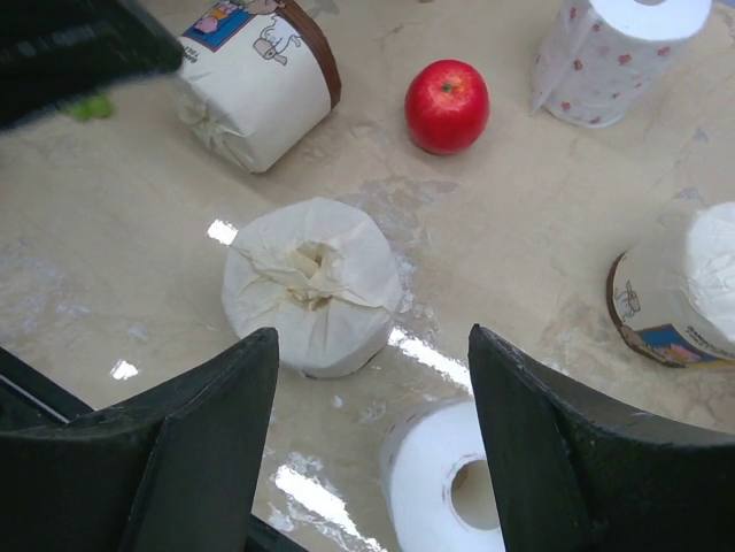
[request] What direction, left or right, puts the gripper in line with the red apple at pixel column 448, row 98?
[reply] right
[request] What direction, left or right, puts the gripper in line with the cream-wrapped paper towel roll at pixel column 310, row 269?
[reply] left
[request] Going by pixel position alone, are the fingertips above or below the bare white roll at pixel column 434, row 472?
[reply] above
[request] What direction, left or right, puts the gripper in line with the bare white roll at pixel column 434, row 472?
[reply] right
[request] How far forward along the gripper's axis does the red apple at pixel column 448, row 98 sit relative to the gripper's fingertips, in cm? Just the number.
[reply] 28.0
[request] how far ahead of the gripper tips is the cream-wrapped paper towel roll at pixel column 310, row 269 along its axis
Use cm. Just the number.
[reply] 10.5
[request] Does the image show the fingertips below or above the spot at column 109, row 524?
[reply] above
